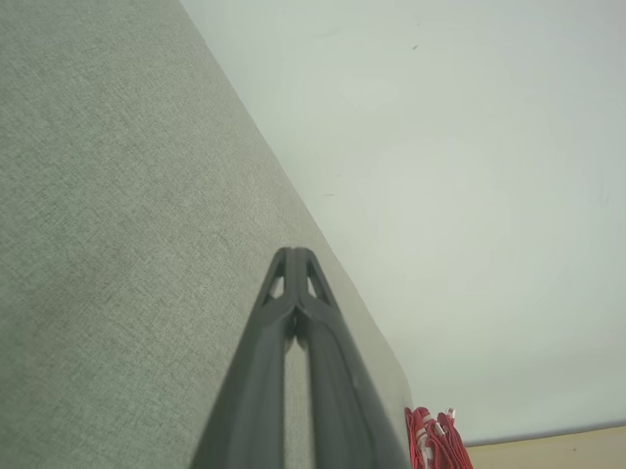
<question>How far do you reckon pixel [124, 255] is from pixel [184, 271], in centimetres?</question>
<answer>Just about 4.1cm.</answer>
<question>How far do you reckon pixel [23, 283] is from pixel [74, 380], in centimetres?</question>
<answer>Just about 4.7cm.</answer>
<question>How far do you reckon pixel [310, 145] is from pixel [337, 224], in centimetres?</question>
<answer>Just about 18.6cm.</answer>
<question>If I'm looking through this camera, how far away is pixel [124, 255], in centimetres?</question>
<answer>Estimated at 15.9cm.</answer>
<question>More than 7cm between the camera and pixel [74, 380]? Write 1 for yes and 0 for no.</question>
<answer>1</answer>
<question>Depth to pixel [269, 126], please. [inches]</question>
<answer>Approximately 23.7in.</answer>
